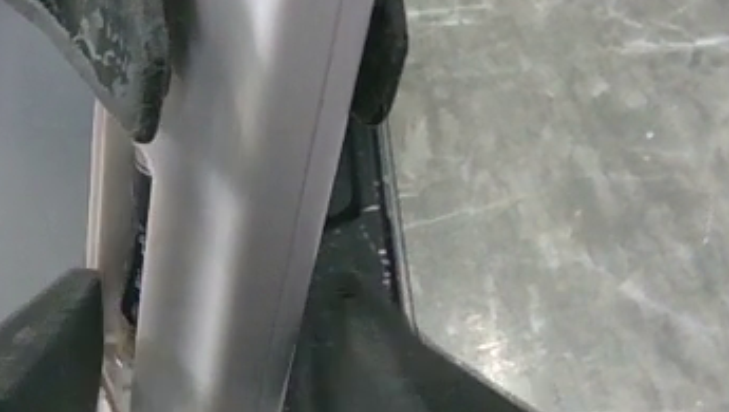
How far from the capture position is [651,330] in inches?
14.60

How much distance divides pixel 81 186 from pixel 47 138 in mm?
66

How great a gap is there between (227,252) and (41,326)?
2.4 cm

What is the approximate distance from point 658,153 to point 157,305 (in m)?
0.32

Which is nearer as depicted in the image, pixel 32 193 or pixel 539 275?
pixel 539 275

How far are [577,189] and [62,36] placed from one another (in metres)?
0.33

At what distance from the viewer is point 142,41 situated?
9.2 centimetres

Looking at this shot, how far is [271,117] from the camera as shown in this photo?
4.01 inches

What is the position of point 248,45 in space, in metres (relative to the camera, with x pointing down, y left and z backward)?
(-0.017, 0.013, -0.098)

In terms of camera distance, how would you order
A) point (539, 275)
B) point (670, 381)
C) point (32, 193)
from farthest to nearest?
point (32, 193) > point (539, 275) > point (670, 381)

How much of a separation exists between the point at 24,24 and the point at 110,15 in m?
0.66

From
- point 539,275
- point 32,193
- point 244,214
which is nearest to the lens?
point 244,214

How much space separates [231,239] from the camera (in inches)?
4.37

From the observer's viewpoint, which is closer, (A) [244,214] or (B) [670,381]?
(A) [244,214]

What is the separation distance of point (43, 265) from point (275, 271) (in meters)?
0.48

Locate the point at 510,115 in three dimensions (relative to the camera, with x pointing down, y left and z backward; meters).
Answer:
(-0.043, -0.067, -0.443)

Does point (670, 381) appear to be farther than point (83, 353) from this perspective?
Yes

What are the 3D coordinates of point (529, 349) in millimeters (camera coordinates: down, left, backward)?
(58, -66, -390)

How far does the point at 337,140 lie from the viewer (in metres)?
0.11

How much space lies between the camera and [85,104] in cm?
60.7

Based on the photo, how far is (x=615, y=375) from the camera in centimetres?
37.0

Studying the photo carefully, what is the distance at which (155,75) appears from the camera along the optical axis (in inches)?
3.65

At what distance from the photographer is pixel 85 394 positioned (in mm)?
117
